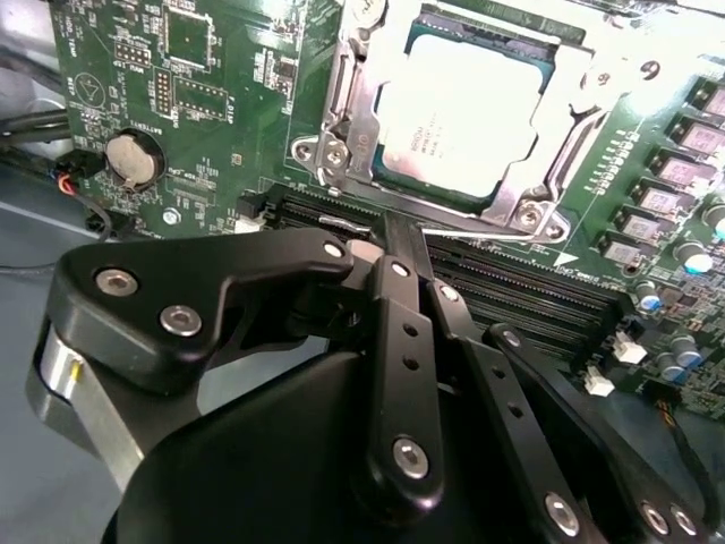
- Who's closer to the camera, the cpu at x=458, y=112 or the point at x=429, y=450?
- the point at x=429, y=450
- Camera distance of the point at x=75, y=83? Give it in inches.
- 6.6 in
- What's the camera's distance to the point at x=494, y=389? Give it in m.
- 0.090 m
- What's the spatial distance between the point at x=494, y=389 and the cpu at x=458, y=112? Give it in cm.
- 8.6 cm
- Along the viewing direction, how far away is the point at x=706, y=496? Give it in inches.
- 6.3 in
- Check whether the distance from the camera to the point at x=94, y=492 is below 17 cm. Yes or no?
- yes
